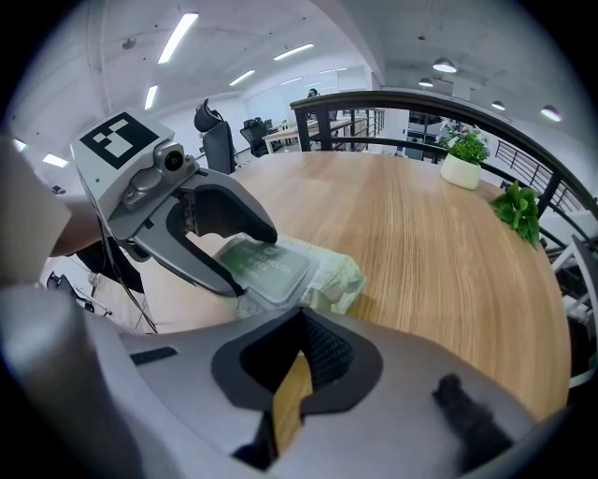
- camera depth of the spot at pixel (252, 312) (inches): 4.3
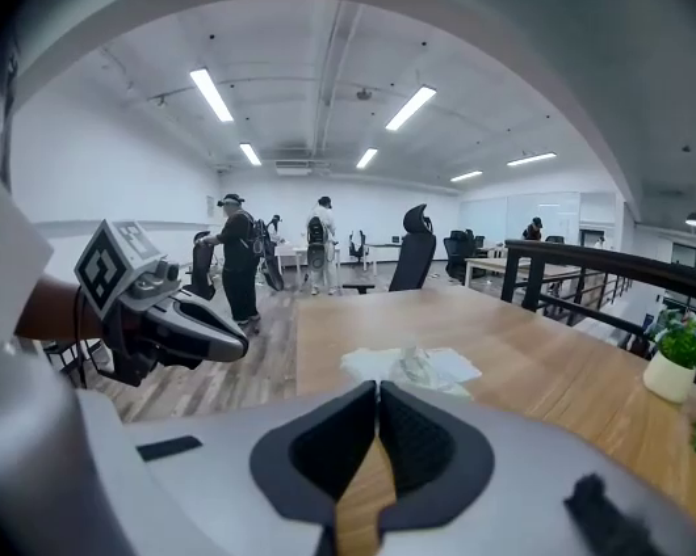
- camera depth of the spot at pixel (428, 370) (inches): 10.2
